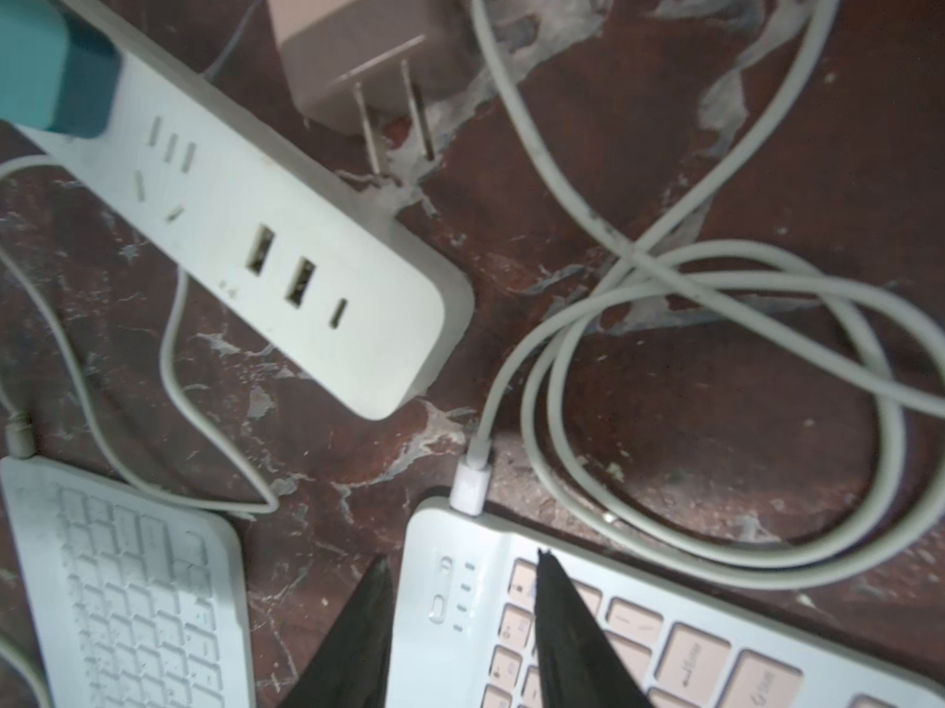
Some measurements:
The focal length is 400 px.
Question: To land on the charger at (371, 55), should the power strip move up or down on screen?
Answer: up

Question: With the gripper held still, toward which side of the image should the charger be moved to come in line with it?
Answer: right

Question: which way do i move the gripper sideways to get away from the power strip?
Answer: right

